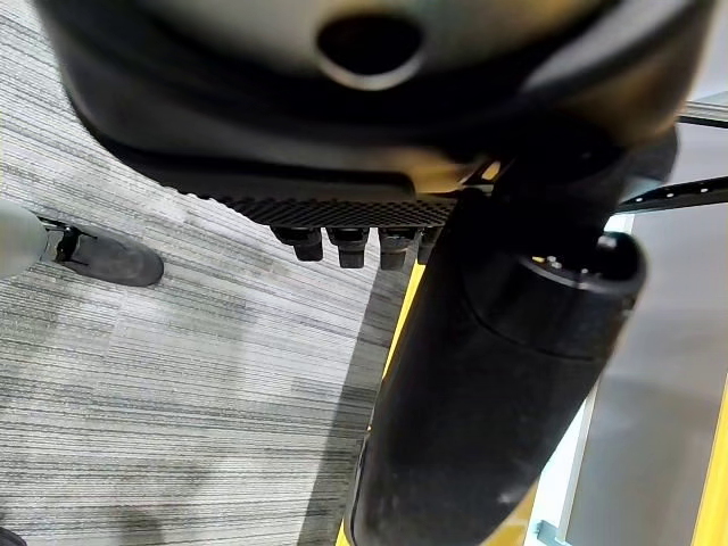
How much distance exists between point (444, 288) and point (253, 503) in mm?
714

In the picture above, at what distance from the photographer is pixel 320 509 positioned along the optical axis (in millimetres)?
697

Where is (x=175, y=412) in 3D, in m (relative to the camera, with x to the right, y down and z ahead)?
(-0.322, 0.192, 0.550)

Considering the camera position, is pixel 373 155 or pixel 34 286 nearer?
pixel 373 155

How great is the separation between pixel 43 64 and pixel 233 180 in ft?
2.097

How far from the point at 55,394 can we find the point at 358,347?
0.476 m

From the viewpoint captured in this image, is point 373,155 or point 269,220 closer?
point 373,155

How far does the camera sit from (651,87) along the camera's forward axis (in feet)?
0.155

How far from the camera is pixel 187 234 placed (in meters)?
0.543

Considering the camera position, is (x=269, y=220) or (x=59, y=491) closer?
(x=269, y=220)

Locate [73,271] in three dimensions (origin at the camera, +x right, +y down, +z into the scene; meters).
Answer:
(-0.423, -0.029, 0.476)

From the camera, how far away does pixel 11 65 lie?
429 millimetres

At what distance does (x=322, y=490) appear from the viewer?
2.284ft

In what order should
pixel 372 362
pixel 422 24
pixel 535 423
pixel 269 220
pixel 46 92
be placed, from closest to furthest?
pixel 422 24 → pixel 535 423 → pixel 269 220 → pixel 46 92 → pixel 372 362

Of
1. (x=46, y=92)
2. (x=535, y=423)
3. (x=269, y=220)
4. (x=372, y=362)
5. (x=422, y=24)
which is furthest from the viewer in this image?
(x=372, y=362)

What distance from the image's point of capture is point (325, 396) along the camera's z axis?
68.8 cm

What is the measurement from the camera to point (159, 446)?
21.36 inches

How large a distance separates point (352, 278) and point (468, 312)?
642 mm

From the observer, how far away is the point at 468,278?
0.065 meters

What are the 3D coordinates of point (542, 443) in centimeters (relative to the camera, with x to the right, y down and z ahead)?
(3.4, 3.2, 7.2)

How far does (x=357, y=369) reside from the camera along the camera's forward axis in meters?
0.723

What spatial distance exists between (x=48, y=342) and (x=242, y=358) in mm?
256

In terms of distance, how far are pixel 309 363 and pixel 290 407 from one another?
0.088m
